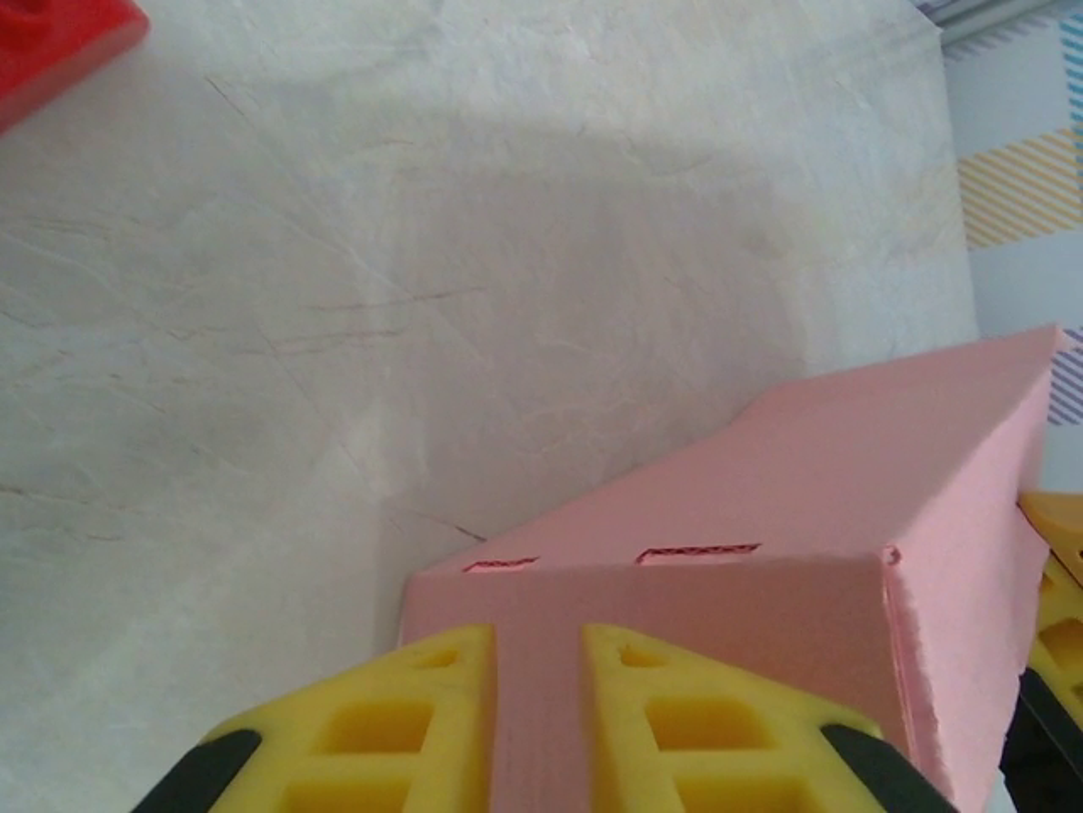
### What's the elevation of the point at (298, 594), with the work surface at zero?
Measured up from the work surface, the point at (298, 594) is at 0 mm.

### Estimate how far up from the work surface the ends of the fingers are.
The tool tip's height over the work surface is 59 mm.

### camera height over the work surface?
The camera is 127 mm above the work surface.

